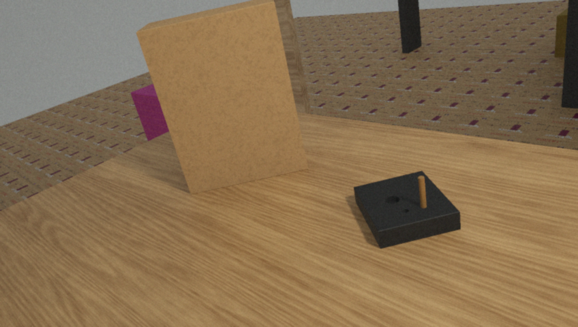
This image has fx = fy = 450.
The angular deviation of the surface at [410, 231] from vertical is 0 degrees.
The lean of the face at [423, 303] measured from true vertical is 90 degrees.
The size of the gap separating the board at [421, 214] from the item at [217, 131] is 0.090 m.
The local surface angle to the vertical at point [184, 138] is 0 degrees.
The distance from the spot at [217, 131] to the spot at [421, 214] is 0.216 m.
